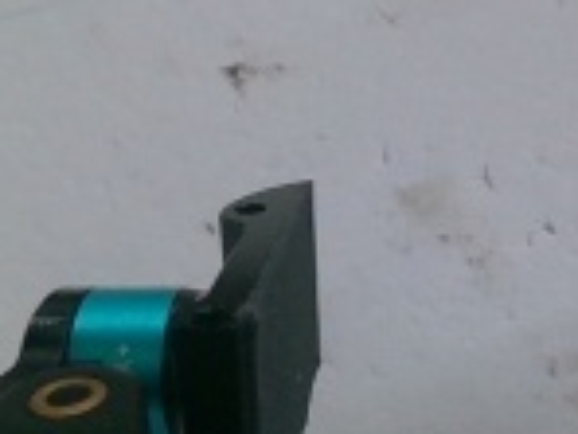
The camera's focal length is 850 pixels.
Prompt: how much deeper in the frame is pixel (x=408, y=41) than pixel (x=419, y=342)
[mm] Return JSON.
Response: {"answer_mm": 56}

Prompt: What's the z-distance of pixel (x=357, y=314) from the camera? [mm] Return JSON.
Response: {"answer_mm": 146}

Prompt: Say whether pixel (x=197, y=111) is located less than 90 mm from the camera that shot this. Return JSON.
Response: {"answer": false}

Prompt: pixel (x=17, y=306) further from lens than pixel (x=314, y=37)
Return JSON.
Response: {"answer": false}

Prompt: Distance of pixel (x=56, y=127) from the lens? [mm] Return JSON.
Response: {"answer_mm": 176}

Prompt: What is the true 3D distance from pixel (x=419, y=342) to pixel (x=56, y=127)? [mm] Return JSON.
Response: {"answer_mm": 84}

Prompt: Pixel (x=17, y=306) is how far from pixel (x=357, y=314)? [mm] Return JSON.
Response: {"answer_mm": 56}

Prompt: How far from pixel (x=314, y=37) is pixel (x=408, y=41)? [mm] Return JSON.
Response: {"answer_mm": 22}

